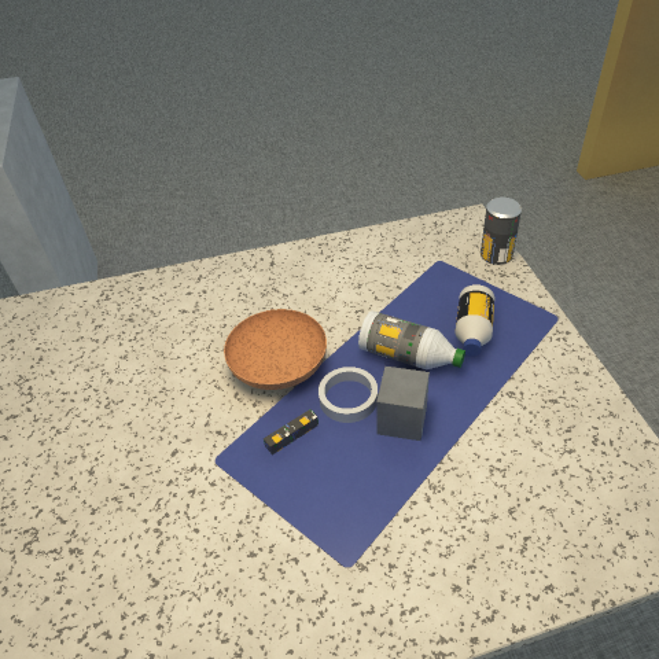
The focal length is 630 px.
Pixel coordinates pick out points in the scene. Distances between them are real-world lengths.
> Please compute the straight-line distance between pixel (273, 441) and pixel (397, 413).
190 mm
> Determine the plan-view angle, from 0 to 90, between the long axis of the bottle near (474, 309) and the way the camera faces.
17 deg
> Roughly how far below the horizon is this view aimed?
46 deg
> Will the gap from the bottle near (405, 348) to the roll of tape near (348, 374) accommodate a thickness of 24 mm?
yes
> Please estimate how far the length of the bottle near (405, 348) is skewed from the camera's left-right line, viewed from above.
26 deg
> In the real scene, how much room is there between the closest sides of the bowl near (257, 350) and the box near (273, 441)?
49 mm
